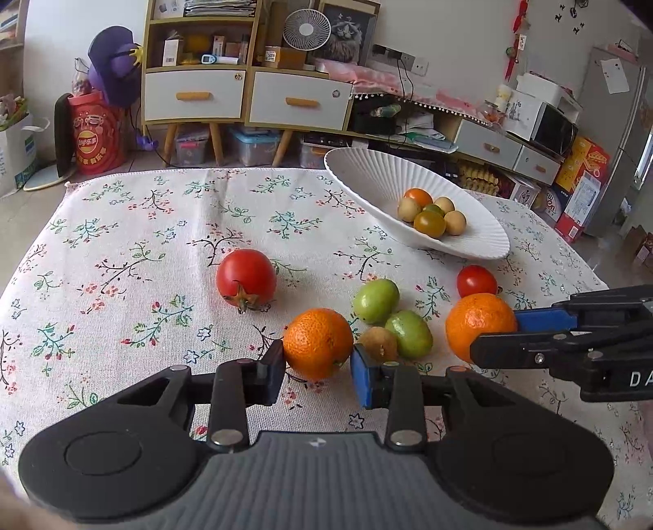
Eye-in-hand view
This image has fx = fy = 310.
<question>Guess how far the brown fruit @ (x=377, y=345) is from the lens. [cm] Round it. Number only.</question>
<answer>17</answer>
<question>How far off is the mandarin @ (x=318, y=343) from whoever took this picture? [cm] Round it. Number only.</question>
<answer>14</answer>
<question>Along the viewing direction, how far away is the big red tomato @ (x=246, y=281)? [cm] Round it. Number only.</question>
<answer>18</answer>
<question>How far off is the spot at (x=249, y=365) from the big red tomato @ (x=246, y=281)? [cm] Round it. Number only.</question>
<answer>8</answer>
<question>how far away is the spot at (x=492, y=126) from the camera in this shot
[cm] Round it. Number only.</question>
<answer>116</answer>
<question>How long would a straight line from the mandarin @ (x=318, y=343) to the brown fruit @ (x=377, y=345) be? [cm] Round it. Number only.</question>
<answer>5</answer>
